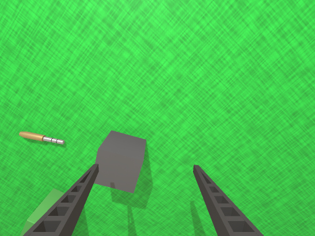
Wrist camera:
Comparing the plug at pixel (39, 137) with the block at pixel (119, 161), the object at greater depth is the plug.
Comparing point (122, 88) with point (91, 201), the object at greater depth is point (91, 201).
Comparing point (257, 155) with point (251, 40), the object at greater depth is point (257, 155).
